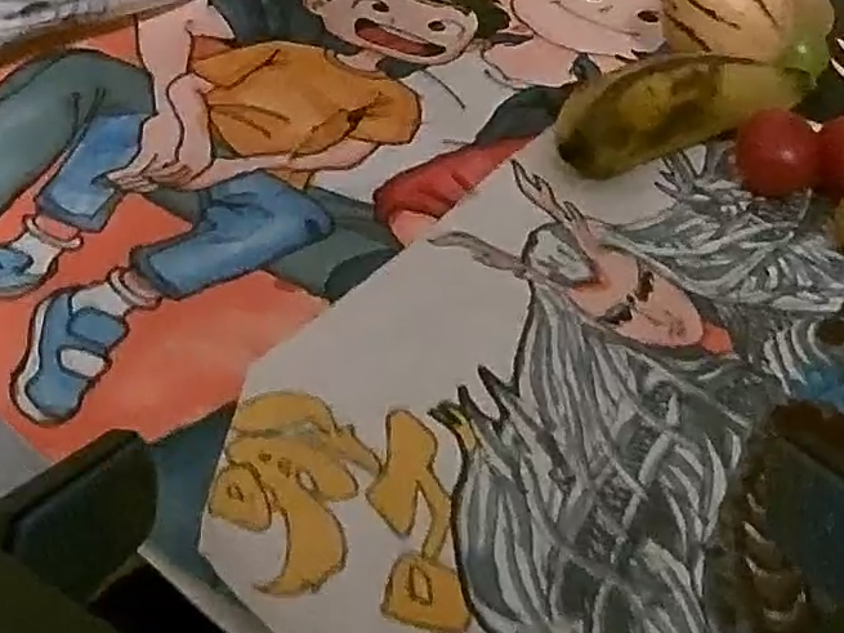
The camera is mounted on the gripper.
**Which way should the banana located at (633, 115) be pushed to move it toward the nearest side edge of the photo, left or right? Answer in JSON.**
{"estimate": "right"}

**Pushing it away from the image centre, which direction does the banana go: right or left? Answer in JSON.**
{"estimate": "right"}

